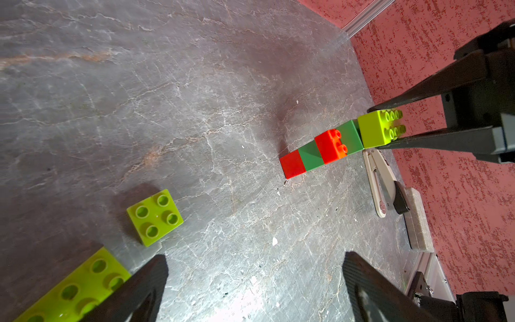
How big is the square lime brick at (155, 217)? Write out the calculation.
True span ≈ 3.1 cm
Endpoints: (146, 198), (164, 235)
Apparent span = √((164 − 146)² + (235 − 198)²) = 41 px
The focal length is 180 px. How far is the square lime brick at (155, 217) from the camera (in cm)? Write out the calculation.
Distance from the camera = focal length × true span ÷ apparent span = 180 × 3.1 ÷ 41 = 13.6 cm
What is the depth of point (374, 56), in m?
0.659
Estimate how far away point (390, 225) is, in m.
0.451
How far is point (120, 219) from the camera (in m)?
0.147
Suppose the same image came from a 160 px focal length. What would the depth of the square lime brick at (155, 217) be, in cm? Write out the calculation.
Distance from the camera = focal length × true span ÷ apparent span = 160 × 3.1 ÷ 41 = 12.1 cm
